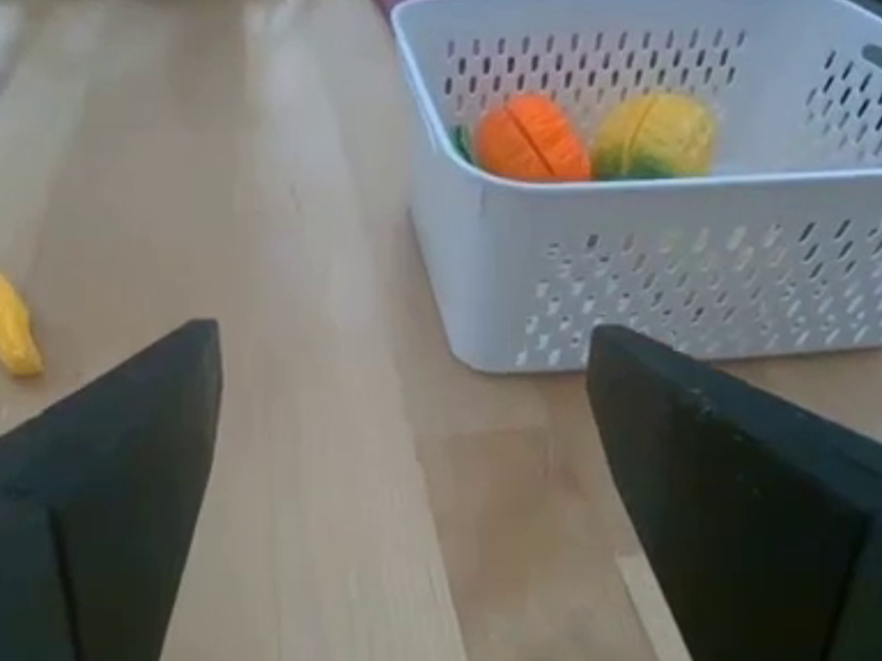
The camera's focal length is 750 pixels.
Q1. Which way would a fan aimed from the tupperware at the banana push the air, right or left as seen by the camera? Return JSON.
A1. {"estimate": "left"}

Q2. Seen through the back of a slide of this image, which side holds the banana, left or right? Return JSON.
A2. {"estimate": "right"}

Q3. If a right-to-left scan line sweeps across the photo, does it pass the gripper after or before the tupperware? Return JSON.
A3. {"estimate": "after"}

